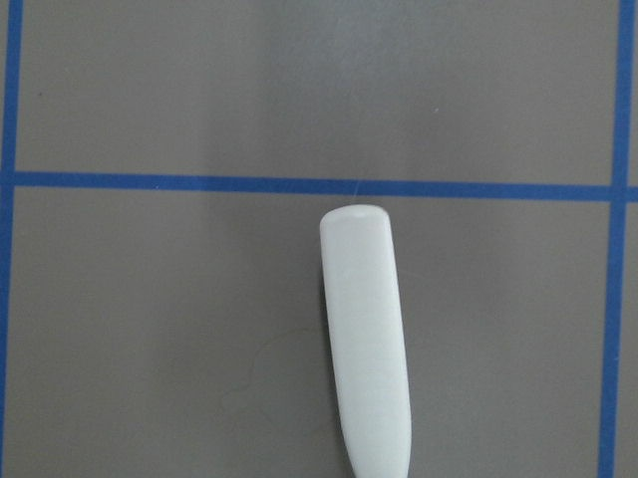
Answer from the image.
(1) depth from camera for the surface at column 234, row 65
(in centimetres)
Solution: 29.8 cm
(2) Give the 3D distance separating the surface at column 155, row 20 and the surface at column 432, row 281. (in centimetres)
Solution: 24.7 cm
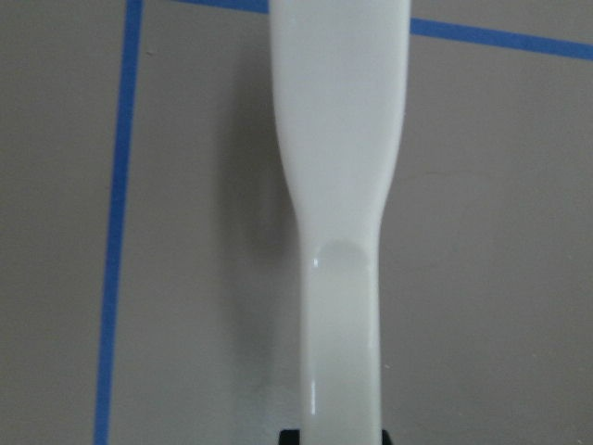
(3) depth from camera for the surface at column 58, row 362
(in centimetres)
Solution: 29.3 cm
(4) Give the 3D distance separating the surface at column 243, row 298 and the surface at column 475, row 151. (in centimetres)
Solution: 18.8 cm
